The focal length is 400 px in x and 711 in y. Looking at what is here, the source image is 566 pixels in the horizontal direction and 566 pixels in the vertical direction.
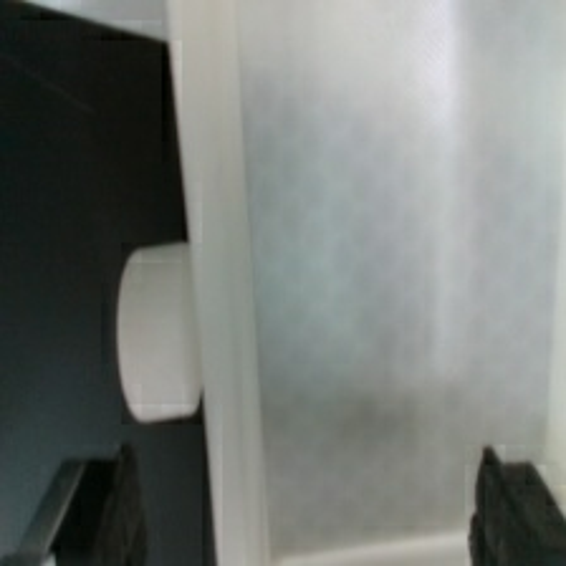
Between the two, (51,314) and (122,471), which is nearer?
(122,471)

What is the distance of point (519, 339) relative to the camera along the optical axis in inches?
4.01

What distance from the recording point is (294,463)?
0.352 ft

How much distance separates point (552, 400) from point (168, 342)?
0.096 meters

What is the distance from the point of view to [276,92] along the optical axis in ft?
0.301

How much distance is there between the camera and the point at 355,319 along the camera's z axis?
10.1 centimetres

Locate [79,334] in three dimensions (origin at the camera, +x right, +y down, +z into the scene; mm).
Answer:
(-53, 8, 103)

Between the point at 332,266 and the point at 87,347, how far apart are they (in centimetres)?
6.4

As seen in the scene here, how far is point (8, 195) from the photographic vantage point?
0.317 feet

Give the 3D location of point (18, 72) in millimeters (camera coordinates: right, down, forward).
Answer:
(-62, -27, 92)

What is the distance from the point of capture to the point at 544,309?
10.0cm

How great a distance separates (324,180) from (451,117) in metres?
0.030

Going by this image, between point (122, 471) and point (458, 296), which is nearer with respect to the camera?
point (122, 471)

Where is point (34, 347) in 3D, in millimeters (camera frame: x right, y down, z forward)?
(-65, 10, 103)

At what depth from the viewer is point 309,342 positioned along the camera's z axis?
10.2 cm

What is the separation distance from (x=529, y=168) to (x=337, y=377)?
0.054 metres

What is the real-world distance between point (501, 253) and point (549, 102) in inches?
0.86

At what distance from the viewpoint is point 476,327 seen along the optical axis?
0.332 ft

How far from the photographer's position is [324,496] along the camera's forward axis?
0.109 m

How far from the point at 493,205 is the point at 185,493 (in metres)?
0.090
